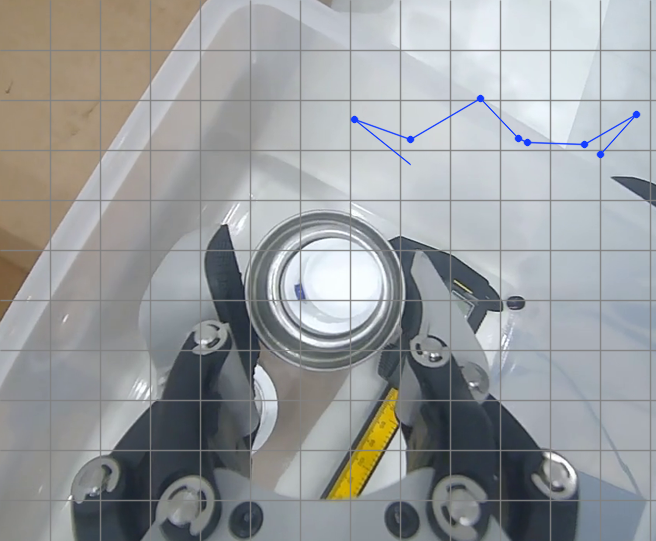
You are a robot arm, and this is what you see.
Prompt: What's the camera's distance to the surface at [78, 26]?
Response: 7.4 inches

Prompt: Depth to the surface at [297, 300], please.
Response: 3.8 inches

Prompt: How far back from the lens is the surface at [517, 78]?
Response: 9.0 inches

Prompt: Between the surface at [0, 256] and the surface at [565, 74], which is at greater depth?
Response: the surface at [565, 74]

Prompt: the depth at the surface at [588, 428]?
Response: 5.8 inches

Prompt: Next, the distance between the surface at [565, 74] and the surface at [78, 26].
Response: 11.7 inches

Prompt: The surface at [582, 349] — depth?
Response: 6.6 inches

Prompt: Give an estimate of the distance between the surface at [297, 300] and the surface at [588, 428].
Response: 5.3 inches

